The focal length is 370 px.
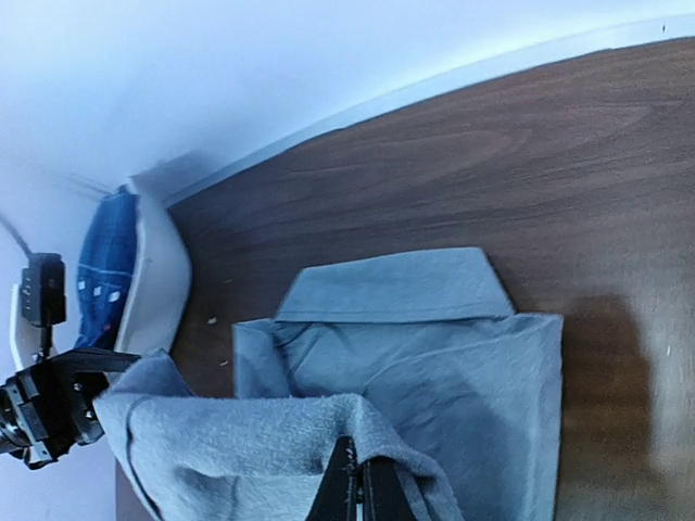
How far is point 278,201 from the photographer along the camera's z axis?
335 millimetres

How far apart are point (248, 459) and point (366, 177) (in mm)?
211

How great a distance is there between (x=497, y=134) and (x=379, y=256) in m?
0.108

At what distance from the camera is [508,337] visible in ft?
0.514

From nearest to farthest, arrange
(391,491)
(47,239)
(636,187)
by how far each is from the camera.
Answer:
(391,491) < (636,187) < (47,239)

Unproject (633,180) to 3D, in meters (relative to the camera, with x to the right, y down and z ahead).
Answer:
(0.139, -0.038, 0.142)

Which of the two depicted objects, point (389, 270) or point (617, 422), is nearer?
point (617, 422)

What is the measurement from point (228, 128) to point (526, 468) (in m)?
0.413

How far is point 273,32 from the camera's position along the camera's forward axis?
243 mm

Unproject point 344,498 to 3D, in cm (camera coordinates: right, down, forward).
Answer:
(-0.2, 4.8, 6.3)

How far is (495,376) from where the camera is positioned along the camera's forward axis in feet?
0.508

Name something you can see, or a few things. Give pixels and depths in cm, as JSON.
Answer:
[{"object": "dark blue plaid shirt", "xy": [108, 272], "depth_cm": 40.3}]

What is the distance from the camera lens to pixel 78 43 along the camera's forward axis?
244 mm

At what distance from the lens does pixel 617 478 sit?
0.113m

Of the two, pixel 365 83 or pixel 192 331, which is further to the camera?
pixel 192 331

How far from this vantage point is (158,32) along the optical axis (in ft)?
0.789

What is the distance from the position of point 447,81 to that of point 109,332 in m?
0.432

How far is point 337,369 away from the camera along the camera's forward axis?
0.715 feet
